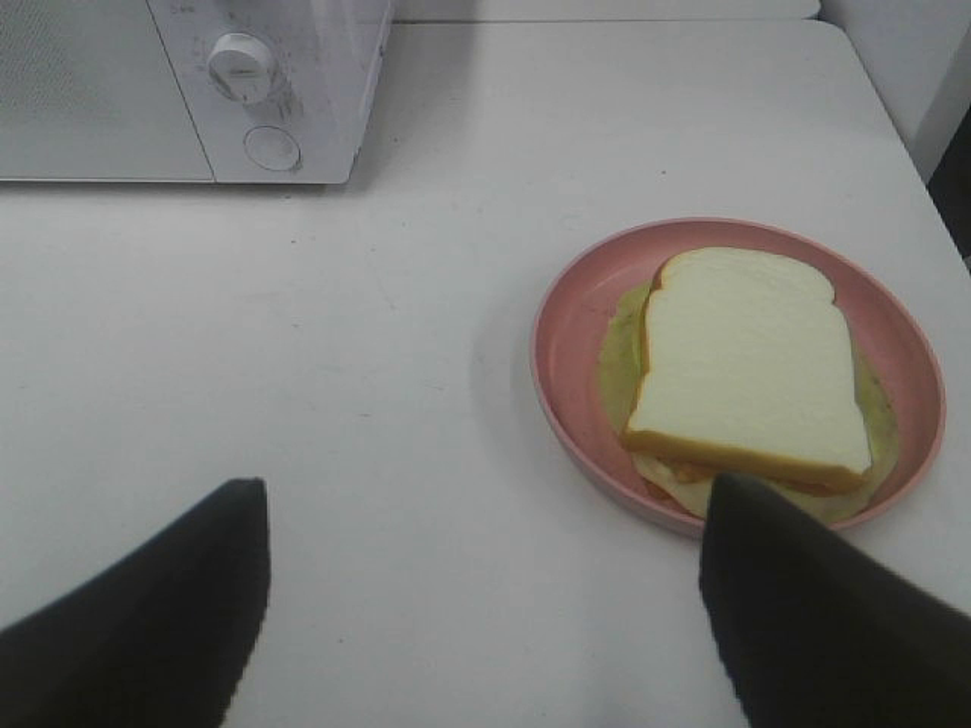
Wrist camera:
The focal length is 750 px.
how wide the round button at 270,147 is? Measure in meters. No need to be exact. 0.04 metres, roughly.
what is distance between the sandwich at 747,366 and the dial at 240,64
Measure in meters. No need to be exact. Straight line: 0.32 metres.
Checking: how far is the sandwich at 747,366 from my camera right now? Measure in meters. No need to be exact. 0.37 metres from the camera.
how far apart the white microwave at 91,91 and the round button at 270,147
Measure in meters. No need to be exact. approx 0.11 metres
